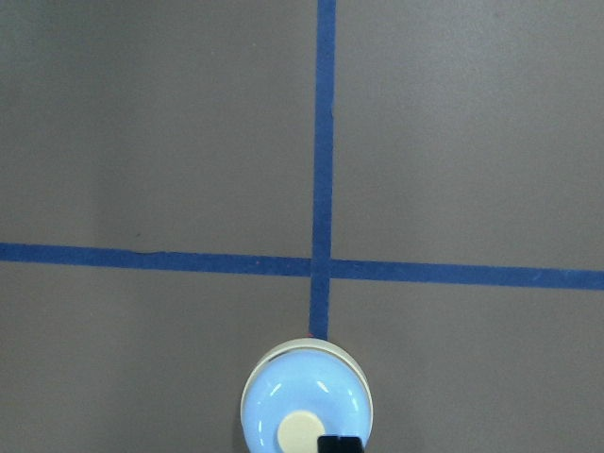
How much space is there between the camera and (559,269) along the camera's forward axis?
0.22 m

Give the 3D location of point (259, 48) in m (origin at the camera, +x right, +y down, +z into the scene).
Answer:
(-0.023, -0.096, 0.236)

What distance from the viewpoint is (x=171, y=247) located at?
9.17 inches

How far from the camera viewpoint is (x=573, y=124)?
22.6 centimetres

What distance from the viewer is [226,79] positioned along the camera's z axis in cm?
23.6

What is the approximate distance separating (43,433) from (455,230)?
24.3 cm

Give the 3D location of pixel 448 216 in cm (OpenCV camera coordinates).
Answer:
(7.6, -0.4, 22.6)

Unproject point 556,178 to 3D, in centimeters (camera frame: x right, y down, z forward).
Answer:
(13.1, -2.4, 22.5)

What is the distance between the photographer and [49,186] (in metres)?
0.24

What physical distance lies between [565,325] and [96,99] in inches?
10.84

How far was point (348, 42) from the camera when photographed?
9.20 inches

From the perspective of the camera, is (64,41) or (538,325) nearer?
(538,325)

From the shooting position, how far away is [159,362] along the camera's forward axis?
230 mm

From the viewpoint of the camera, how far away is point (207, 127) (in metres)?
0.23

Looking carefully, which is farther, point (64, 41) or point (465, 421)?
point (64, 41)

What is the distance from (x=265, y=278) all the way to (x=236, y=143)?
0.07 m

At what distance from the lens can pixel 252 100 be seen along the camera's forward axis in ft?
0.77

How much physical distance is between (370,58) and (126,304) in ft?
0.61

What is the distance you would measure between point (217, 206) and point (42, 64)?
0.419 ft

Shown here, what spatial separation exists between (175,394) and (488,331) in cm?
16.6
